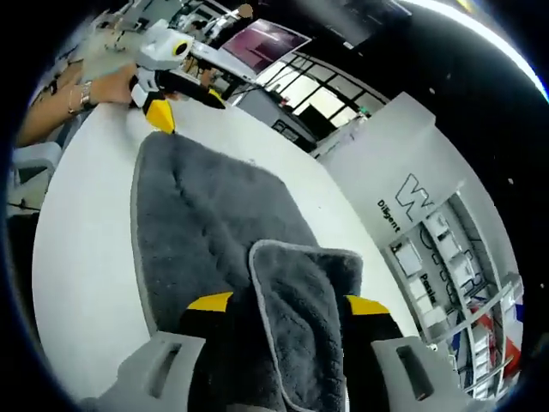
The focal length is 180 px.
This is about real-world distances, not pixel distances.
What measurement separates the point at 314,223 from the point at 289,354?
1.076 feet

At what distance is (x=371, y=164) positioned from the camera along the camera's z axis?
249.9cm

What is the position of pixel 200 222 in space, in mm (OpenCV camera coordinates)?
(-92, 9, 181)

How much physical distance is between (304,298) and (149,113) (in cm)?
27.0

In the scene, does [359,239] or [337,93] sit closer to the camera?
[359,239]

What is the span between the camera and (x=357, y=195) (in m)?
2.657

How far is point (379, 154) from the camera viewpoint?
2426mm

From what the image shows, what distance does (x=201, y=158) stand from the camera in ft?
0.809

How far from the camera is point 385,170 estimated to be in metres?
2.403

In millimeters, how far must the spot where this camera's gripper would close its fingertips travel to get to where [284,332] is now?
58

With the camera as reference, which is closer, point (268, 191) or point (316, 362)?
point (316, 362)

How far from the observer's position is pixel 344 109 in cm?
346.3

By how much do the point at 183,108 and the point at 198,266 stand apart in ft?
1.155

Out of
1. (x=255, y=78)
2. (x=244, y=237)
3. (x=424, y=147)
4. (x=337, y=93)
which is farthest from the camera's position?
(x=337, y=93)

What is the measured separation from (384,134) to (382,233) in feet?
5.039

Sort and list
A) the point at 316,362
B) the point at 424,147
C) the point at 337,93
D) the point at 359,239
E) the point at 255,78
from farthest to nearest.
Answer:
the point at 337,93
the point at 424,147
the point at 359,239
the point at 255,78
the point at 316,362

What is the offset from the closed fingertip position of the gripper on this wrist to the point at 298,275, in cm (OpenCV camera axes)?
(0.4, 2.1, 9.2)

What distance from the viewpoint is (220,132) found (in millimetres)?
363

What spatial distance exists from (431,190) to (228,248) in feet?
9.357

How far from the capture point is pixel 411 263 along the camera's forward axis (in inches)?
70.86

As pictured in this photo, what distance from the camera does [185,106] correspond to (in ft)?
1.037

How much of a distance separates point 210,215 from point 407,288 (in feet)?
7.348

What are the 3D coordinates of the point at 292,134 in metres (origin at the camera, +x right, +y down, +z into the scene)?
(0.090, -1.156, 2.440)

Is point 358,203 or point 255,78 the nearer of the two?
point 255,78

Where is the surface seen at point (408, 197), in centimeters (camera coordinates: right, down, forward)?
(179.4, -24.4, 221.0)

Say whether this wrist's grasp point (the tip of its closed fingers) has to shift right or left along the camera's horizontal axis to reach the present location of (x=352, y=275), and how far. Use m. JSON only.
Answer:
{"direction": "right", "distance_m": 0.083}

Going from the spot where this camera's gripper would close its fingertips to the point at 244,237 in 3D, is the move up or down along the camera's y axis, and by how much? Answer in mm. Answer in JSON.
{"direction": "up", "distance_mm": 27}
